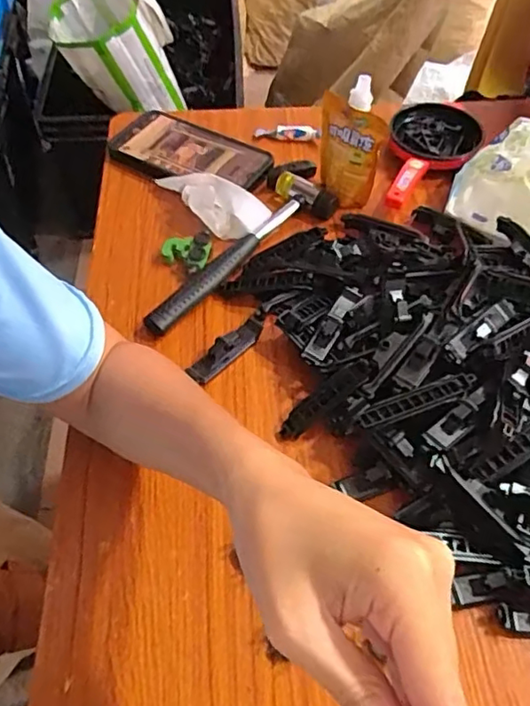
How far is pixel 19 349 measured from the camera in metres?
0.32

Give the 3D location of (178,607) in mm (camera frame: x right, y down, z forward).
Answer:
(-53, 157, 363)

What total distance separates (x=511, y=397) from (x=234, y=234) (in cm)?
29.9

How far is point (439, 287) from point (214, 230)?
206mm

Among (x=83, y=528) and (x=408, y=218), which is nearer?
(x=83, y=528)

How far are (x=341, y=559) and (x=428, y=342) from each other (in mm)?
251

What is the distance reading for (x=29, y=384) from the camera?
33.7 cm

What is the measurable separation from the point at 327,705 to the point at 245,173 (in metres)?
0.47

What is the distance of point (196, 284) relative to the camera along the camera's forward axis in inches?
19.51

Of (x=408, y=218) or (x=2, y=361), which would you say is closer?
(x=2, y=361)

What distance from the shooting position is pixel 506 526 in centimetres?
35.9

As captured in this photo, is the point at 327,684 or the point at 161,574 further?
the point at 161,574

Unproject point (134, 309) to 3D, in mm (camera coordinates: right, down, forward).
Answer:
(-110, -36, 500)

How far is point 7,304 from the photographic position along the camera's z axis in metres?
0.30

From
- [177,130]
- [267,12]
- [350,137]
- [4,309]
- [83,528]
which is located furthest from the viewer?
[267,12]

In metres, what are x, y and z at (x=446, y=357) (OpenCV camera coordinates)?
(0.128, 0.003, 0.416)

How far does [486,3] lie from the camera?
1740 mm

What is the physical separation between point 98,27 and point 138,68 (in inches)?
6.03

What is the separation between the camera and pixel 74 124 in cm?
117.9

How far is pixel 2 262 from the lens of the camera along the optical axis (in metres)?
0.30

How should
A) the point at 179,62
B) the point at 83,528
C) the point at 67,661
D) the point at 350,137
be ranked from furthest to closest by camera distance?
1. the point at 179,62
2. the point at 350,137
3. the point at 83,528
4. the point at 67,661

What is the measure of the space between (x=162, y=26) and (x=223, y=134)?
0.71 metres

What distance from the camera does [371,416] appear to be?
0.40m
